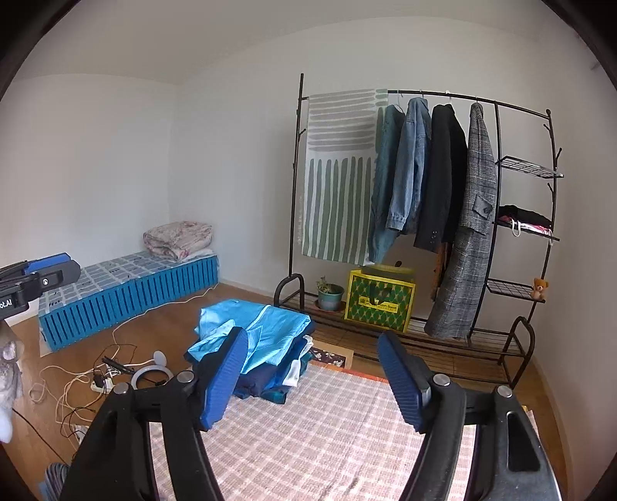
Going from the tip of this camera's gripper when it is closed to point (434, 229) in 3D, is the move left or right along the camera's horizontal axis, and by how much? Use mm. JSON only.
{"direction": "right", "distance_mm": 454}

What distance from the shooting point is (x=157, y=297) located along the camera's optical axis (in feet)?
5.48

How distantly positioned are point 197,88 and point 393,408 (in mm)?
3044

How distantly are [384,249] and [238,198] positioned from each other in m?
1.44

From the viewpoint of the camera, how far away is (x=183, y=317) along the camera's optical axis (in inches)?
61.72

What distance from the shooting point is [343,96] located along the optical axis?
99.7 cm

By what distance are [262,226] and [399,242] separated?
108.8 cm

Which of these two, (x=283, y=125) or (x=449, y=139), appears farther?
(x=283, y=125)

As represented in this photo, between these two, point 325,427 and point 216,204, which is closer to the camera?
point 325,427

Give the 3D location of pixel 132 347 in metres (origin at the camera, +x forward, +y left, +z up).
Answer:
(1.127, 1.122, -0.498)

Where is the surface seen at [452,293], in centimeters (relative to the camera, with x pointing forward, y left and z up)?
(82.7, -56.2, -9.9)

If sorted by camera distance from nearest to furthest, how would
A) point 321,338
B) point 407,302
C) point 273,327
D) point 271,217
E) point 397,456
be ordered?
point 397,456
point 273,327
point 407,302
point 321,338
point 271,217

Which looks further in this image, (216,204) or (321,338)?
(216,204)

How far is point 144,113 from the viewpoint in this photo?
5.731 ft

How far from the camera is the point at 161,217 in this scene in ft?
7.73

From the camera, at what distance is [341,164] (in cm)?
110.5

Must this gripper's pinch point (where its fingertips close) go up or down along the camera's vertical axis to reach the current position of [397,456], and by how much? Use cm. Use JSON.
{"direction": "down", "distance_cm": 40.1}

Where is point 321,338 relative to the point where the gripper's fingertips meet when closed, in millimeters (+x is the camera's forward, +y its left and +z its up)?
(1264, -61, -389)

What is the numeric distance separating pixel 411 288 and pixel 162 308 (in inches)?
71.11

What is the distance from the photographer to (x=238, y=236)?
2.00 m

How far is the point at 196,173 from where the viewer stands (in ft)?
6.77

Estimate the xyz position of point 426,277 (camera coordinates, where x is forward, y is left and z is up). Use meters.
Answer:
(1.221, -0.646, -0.050)

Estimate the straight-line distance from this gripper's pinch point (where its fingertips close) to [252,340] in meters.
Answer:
0.51

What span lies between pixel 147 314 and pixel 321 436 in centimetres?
167.7

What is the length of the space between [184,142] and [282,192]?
1.48 m

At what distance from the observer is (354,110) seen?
993mm

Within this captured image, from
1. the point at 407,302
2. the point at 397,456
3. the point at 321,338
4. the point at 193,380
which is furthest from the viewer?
the point at 321,338
